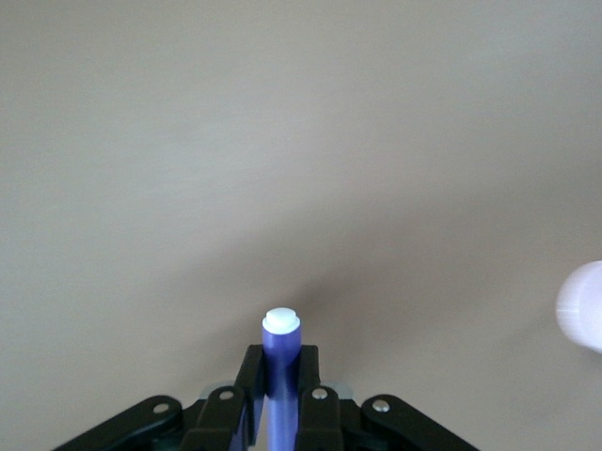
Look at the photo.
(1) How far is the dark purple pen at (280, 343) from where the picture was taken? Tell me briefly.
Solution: The depth of the dark purple pen at (280, 343) is 14.9 cm.
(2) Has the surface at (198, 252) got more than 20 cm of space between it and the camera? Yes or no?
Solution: Yes.
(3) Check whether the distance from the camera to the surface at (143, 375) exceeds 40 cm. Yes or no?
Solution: No.
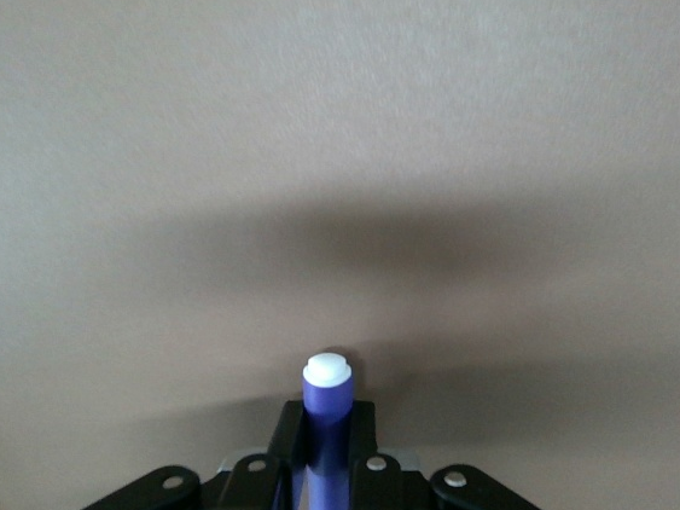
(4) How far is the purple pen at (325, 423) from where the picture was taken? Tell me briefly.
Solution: The depth of the purple pen at (325, 423) is 14.7 cm.
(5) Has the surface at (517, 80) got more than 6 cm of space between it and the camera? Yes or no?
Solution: Yes.
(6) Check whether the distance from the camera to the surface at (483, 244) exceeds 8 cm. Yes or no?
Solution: Yes.
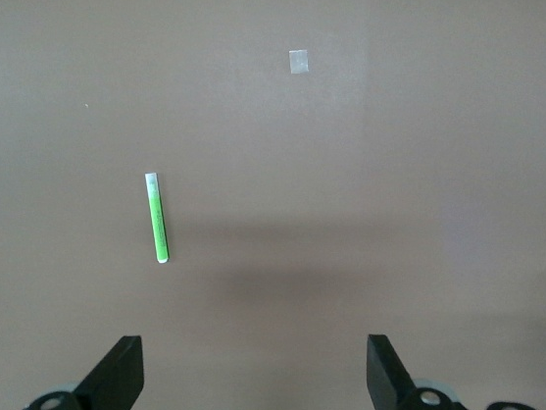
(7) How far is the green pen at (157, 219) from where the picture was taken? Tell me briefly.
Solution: The depth of the green pen at (157, 219) is 54.8 cm.
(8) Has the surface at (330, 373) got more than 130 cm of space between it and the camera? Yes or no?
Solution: No.
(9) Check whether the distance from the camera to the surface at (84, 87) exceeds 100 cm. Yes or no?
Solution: No.
